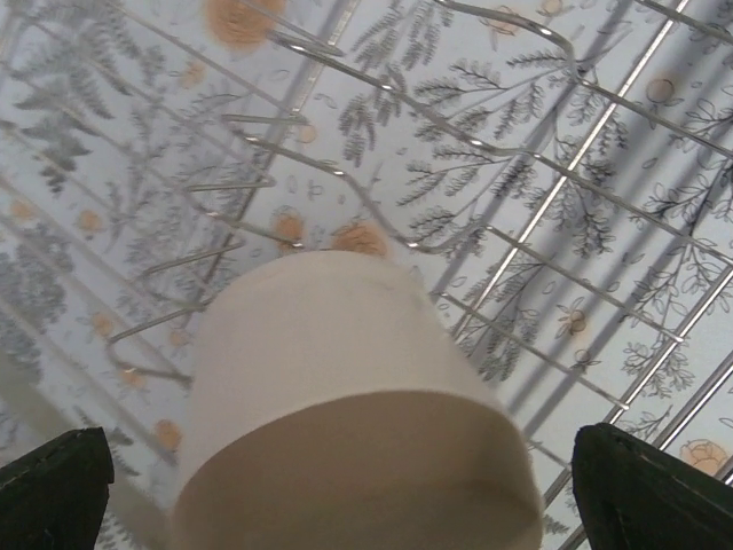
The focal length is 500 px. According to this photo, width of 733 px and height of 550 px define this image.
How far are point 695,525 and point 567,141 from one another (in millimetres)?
172

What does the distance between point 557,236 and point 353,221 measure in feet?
0.29

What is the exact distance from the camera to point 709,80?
0.638ft

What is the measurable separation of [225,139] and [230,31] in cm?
5.6

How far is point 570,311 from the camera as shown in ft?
0.69

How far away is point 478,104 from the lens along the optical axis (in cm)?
21.8

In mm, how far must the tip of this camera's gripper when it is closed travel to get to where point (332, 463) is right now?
7

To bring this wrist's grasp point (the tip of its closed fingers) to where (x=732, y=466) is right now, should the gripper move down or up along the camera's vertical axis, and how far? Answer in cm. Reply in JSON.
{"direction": "down", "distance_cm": 3.8}

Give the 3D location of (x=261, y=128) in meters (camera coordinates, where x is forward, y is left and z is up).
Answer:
(0.248, 0.054, 0.074)

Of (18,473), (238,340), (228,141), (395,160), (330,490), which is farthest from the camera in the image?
(228,141)

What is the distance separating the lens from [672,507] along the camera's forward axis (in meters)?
0.07

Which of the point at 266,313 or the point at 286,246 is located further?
the point at 286,246

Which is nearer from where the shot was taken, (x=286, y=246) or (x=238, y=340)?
(x=238, y=340)

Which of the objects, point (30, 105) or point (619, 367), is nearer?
point (619, 367)

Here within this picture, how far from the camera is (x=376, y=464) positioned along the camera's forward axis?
0.10m

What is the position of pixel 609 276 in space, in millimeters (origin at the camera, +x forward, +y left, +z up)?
(207, -97, -1)

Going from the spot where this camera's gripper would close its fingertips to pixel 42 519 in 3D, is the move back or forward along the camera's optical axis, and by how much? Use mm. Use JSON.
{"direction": "back", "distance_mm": 23}

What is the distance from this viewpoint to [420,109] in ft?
0.74

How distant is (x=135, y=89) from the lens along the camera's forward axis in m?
0.27

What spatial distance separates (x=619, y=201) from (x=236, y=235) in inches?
6.94

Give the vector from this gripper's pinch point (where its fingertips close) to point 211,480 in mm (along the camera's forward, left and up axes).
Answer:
(7, 27, -9)

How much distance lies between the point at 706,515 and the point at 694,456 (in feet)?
0.54

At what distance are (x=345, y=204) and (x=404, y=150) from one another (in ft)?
0.12

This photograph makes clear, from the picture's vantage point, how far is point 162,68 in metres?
0.27

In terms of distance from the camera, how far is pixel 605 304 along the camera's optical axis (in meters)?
0.21

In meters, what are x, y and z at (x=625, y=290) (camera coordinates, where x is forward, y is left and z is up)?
(0.205, -0.103, -0.006)

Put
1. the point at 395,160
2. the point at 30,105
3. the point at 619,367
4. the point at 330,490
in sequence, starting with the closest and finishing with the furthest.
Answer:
1. the point at 330,490
2. the point at 619,367
3. the point at 395,160
4. the point at 30,105
